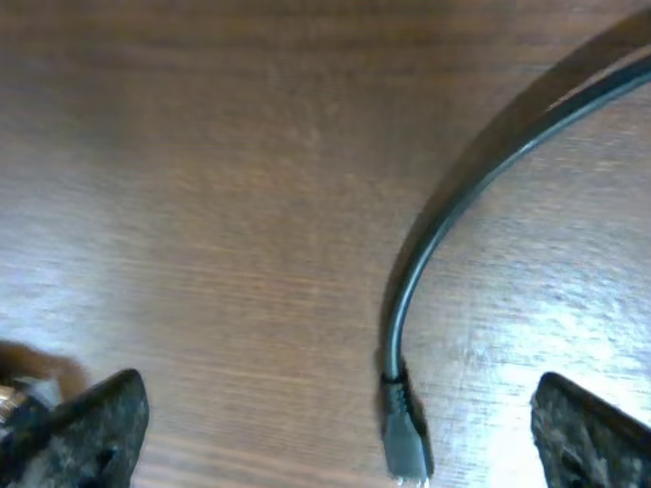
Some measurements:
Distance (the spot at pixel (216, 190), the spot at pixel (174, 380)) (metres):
0.082
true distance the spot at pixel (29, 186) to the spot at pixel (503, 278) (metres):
0.164
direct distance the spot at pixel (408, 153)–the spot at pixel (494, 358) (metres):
0.074
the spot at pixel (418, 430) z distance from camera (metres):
0.159
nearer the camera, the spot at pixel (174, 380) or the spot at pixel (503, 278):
spot at pixel (503, 278)
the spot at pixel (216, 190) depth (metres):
0.143
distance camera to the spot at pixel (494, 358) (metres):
0.145
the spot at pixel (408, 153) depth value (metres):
0.127
